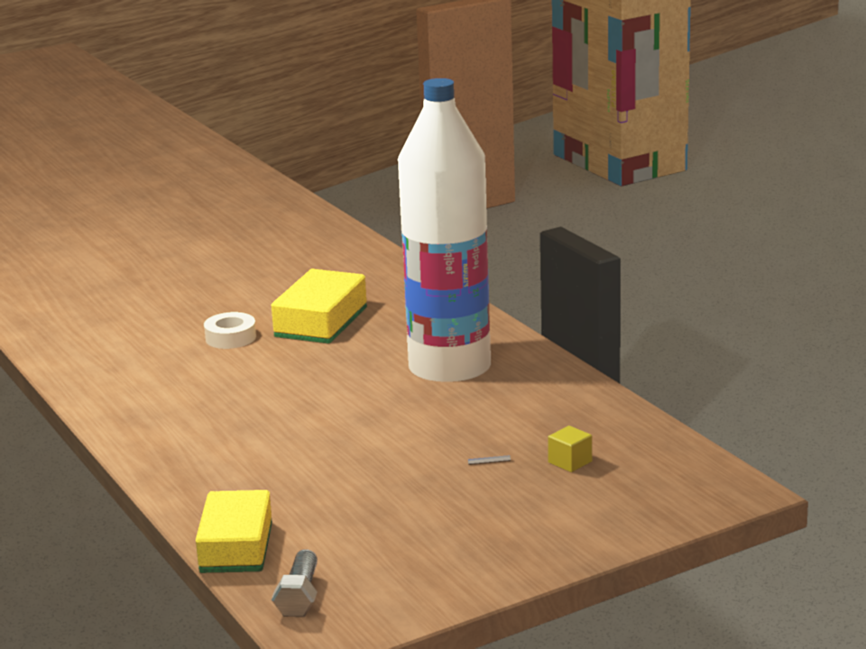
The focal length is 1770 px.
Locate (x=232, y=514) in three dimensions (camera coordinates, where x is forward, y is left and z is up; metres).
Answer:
(1.552, 0.176, -0.166)

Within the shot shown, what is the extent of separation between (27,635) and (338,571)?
1613 mm

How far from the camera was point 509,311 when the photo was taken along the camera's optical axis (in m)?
4.149

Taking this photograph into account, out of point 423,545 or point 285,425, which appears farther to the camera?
point 285,425

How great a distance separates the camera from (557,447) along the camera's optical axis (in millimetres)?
1667

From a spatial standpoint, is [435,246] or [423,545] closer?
[423,545]

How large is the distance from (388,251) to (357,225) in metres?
0.104

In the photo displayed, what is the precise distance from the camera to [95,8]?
14.108 feet

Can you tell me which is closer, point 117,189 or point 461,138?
point 461,138

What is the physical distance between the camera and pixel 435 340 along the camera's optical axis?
1838mm

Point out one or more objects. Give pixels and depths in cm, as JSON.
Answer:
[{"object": "bottle", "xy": [445, 242], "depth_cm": 179.2}, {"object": "sponge", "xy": [234, 532], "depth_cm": 152.4}]

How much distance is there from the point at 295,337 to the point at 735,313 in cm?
228.8

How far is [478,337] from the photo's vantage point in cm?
184.9

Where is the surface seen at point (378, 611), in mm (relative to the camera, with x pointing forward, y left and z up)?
(1463, 45, -237)

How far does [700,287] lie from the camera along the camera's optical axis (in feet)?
13.900

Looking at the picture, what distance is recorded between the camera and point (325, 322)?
1943mm

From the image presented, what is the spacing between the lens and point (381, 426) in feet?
5.799

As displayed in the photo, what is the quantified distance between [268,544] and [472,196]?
1.414 feet
